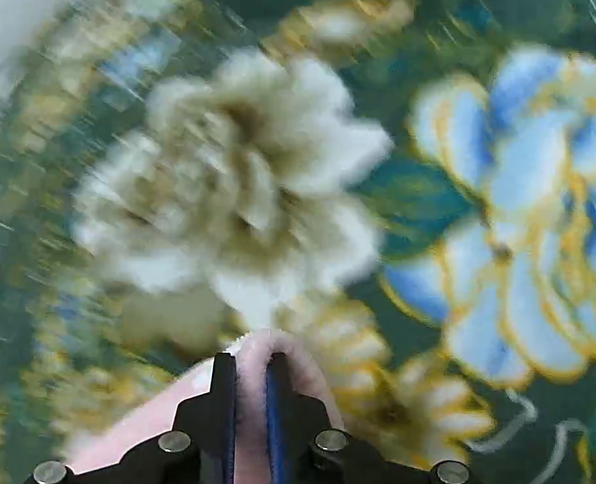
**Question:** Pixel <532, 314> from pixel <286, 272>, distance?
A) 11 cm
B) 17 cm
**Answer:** A

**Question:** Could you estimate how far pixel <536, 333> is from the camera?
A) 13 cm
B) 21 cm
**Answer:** A

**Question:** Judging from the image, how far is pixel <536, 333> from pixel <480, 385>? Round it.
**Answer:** 3 cm

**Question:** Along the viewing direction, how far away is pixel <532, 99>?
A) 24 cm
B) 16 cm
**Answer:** B

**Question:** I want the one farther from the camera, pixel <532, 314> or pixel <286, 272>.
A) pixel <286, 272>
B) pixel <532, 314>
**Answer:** A

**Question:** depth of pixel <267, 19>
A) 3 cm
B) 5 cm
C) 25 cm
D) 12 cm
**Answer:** C

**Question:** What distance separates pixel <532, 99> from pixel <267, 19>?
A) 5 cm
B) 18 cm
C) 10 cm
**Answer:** B

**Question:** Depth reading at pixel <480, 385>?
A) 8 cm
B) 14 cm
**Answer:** B

